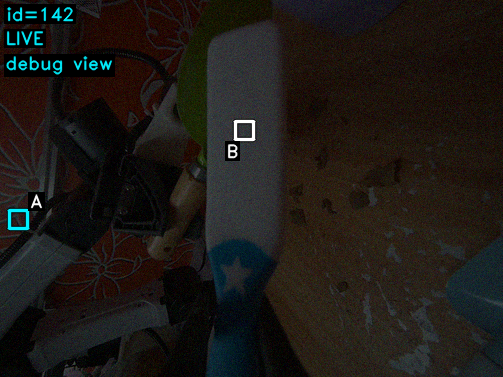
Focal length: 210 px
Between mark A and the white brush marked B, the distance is 715 mm.
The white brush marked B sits 66 mm from the camera.
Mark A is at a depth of 476 mm.
